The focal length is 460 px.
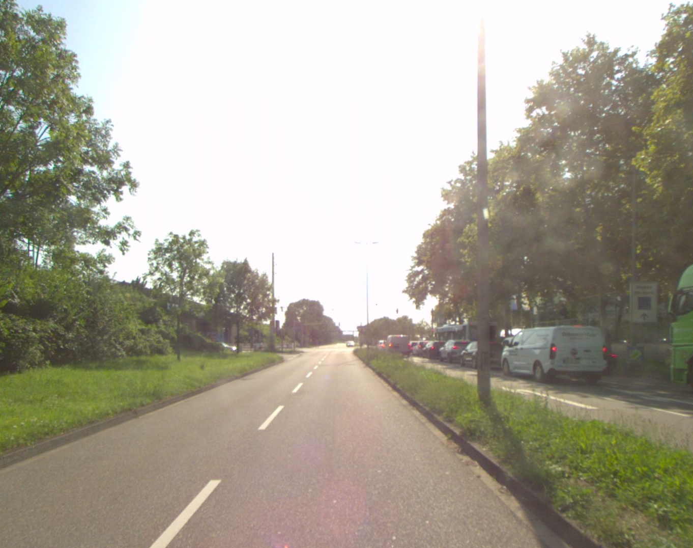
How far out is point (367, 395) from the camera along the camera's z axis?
12970mm

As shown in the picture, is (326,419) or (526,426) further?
(326,419)

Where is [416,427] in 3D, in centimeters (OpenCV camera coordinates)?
(127, 282, 822)

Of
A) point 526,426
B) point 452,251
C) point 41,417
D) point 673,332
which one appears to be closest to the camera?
point 526,426

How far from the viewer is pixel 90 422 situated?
8412mm

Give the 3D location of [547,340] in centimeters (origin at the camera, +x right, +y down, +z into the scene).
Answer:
(665, 228, 1540)

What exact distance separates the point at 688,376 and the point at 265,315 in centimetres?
3072

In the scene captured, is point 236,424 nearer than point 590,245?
Yes

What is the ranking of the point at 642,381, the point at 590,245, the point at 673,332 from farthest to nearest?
the point at 590,245 → the point at 642,381 → the point at 673,332

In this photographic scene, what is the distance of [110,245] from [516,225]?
20.7 meters

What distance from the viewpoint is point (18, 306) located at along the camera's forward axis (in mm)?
16186

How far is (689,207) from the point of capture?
1500cm

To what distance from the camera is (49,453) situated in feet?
21.7

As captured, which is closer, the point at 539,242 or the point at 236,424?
the point at 236,424

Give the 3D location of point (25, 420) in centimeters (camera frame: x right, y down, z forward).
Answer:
(-633, 288, 861)

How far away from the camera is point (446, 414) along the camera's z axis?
7.42 m

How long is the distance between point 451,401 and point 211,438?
4.30 m

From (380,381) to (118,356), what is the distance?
46.6 feet

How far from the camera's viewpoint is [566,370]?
14608 mm

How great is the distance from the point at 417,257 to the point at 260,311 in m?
24.2

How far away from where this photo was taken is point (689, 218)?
1488cm

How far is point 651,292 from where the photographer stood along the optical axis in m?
21.8

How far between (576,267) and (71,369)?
81.6ft
